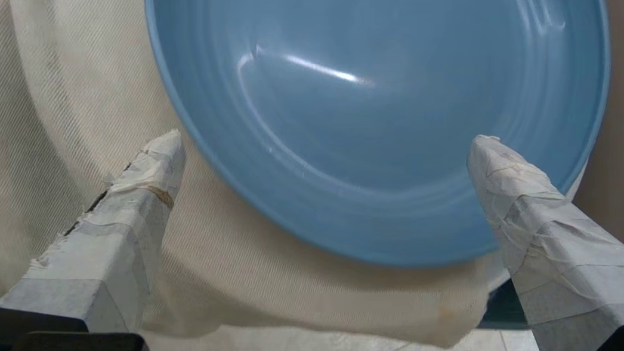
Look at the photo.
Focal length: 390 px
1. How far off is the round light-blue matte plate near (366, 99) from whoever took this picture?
166 mm
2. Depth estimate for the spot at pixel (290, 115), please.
156 mm
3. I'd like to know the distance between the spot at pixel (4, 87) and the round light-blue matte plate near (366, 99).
132 mm
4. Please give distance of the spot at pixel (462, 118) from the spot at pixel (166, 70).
129 mm
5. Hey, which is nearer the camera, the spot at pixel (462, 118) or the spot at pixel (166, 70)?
the spot at pixel (166, 70)
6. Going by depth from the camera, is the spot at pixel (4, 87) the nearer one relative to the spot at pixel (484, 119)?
yes
